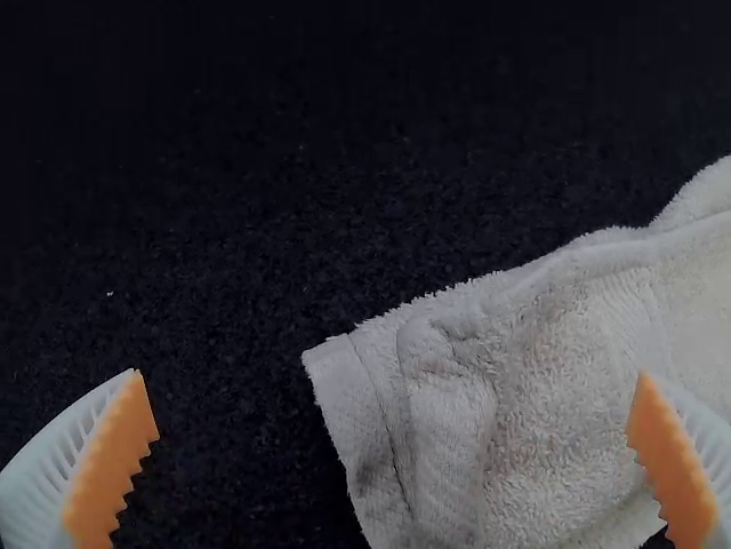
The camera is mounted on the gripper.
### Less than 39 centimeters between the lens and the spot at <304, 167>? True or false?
True.

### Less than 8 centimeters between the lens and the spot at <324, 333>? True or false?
False.

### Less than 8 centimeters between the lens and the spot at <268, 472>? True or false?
False.

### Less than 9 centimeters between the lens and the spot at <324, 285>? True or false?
False.

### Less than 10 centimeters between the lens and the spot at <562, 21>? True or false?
False.

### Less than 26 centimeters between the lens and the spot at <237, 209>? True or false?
True.

